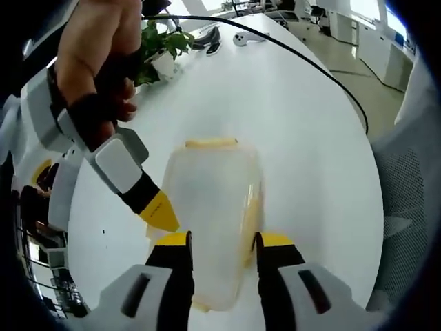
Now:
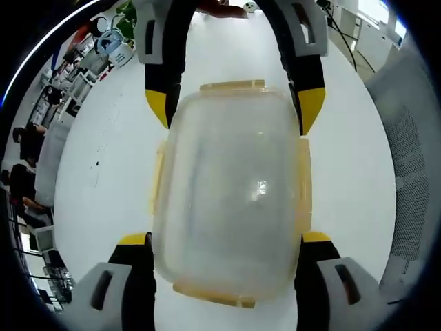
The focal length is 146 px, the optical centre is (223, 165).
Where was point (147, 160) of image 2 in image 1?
[141, 251]
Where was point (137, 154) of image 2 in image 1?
[133, 241]
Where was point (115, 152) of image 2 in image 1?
[116, 229]
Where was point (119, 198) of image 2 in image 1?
[125, 269]
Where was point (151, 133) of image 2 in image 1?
[141, 227]
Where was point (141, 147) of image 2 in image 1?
[135, 237]
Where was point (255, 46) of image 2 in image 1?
[237, 115]
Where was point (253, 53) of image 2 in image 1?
[233, 130]
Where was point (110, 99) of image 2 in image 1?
hidden
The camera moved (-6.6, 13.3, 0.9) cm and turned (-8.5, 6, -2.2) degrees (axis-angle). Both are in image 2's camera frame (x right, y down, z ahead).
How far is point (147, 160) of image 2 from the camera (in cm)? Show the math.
In image 1: (141, 251)
Lens distortion: too large to triangulate
Depth ≈ 20.5 cm
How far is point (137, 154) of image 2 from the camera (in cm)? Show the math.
In image 1: (133, 241)
Lens distortion: too large to triangulate
Depth ≈ 21.5 cm
